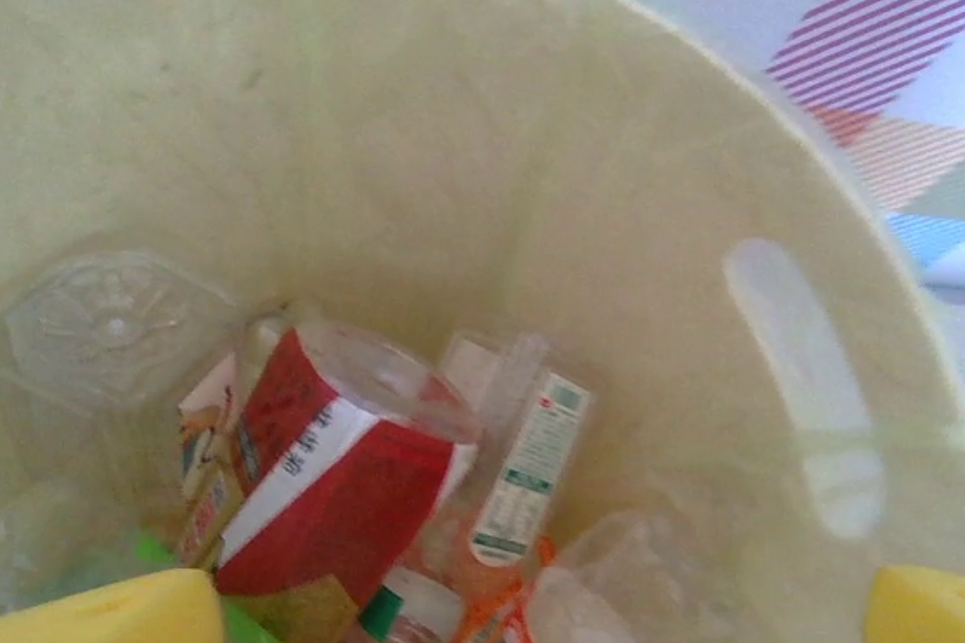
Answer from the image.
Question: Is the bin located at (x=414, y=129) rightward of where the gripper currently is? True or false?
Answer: false

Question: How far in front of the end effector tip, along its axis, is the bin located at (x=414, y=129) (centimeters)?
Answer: 16.7

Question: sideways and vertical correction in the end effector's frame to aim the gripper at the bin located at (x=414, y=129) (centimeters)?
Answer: left by 4.0 and up by 3.8

